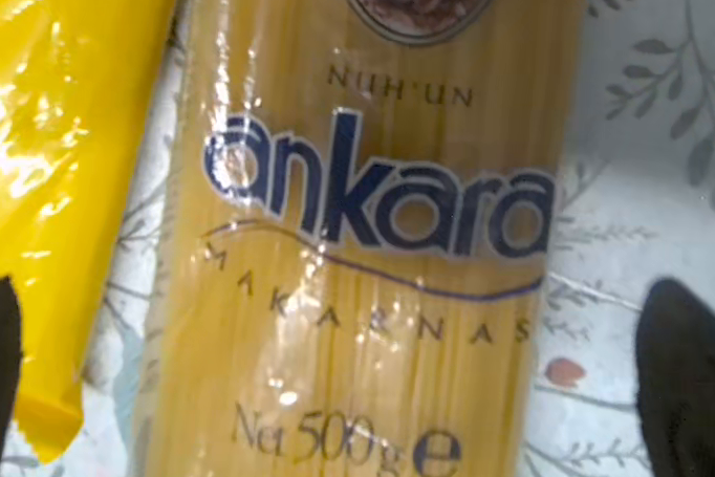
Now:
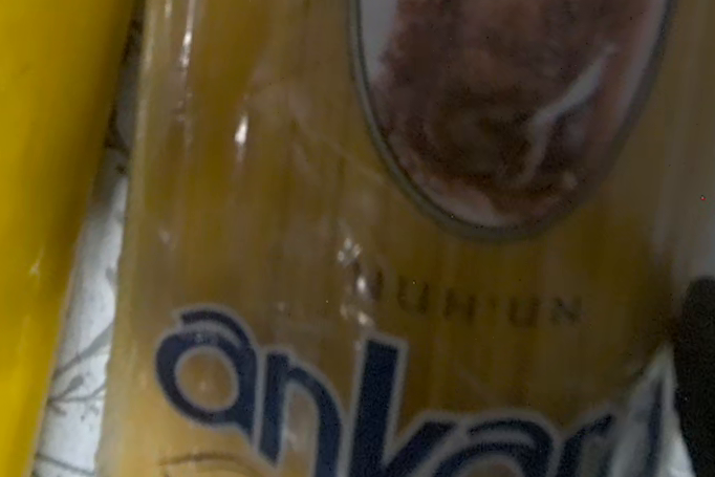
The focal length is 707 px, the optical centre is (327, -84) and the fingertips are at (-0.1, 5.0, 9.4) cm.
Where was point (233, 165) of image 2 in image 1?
[257, 14]
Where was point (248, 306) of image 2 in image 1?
[264, 110]
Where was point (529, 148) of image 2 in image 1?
out of view
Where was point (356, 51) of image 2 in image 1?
out of view
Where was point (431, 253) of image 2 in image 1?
[375, 53]
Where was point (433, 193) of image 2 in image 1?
[378, 17]
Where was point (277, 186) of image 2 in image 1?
[283, 23]
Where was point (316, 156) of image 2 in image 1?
[307, 0]
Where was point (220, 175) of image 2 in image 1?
[249, 22]
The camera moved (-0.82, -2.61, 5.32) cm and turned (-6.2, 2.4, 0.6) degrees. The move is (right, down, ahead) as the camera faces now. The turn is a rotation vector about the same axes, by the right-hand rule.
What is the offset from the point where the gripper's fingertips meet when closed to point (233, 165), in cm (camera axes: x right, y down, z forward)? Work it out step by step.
In image 1: (257, 14)
Lens distortion: small
With the camera's turn undone = (257, 14) rotated by (6.2, -2.4, -0.6) degrees = (228, -62)
Parallax in y = -62 - 165 = -227 px
Pixels from centre = -62 - (-84) = 22 px
Depth = (focal length * move down - pixels from centre * move ahead) / parallax = (707 * (-2.61) - 22 * 5.32) / (-227) = (-1845.27 - 117.04) / (-227) = -1962.31 / (-227) = 8.6 cm
Right of the camera: about -1.2 cm
Down from the camera: about 2.9 cm
Offset = (right, down, depth) - fingertips = (-1.2, 2.9, 8.6) - (-0.1, 5.0, 9.4) = (-1.1, -2.1, -0.8) cm
Between the fingers? no
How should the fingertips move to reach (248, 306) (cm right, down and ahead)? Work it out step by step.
In image 1: (264, 110)
Lens distortion: small
With the camera's turn undone = (264, 110) rotated by (6.2, -2.4, -0.6) degrees = (237, 31)
Parallax in y = 31 - 306 = -275 px
Pixels from centre = 31 - (-84) = 115 px
Depth = (focal length * move down - pixels from centre * move ahead) / parallax = (707 * (-2.61) - 115 * 5.32) / (-275) = (-1845.27 - 611.8) / (-275) = -2457.07 / (-275) = 8.9 cm
Right of the camera: about -1.0 cm
Down from the camera: about 4.6 cm
Offset = (right, down, depth) - fingertips = (-1.0, 4.6, 8.9) - (-0.1, 5.0, 9.4) = (-0.9, -0.4, -0.5) cm
Between the fingers? yes
